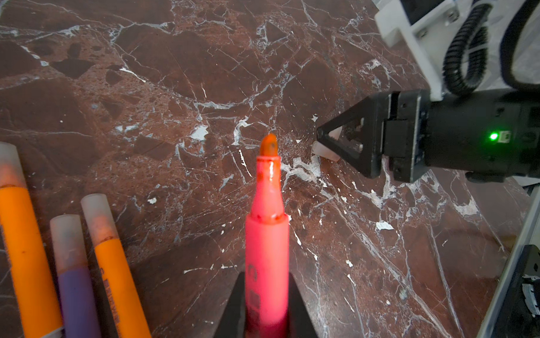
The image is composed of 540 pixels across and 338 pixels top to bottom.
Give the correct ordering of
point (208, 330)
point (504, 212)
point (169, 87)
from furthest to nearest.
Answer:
point (504, 212) > point (169, 87) > point (208, 330)

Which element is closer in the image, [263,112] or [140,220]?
[140,220]

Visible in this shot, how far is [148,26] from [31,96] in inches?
5.43

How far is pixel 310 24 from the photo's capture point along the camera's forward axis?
37.4 centimetres

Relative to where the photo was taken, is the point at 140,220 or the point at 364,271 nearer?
the point at 140,220

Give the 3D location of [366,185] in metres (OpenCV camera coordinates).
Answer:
(0.128, 0.020, 0.267)

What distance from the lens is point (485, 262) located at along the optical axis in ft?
0.952

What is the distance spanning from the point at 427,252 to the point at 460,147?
17.2 centimetres

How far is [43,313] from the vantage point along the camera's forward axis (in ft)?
0.383

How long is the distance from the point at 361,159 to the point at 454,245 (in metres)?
0.226

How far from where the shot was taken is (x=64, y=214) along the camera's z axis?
0.147 meters

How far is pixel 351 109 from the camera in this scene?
18.6 cm

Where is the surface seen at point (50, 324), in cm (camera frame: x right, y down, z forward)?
(-13.1, 8.7, 11.7)

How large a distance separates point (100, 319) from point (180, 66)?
0.233 metres

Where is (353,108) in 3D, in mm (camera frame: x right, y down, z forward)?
(76, -51, 184)

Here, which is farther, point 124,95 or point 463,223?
point 463,223

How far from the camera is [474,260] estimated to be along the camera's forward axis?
0.931 ft

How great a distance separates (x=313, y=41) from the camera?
0.356 m

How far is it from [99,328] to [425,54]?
30.3cm

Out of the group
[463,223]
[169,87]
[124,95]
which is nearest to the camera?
[124,95]

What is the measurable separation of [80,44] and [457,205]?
0.532 metres

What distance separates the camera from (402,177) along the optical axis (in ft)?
0.527

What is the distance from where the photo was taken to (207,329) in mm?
150
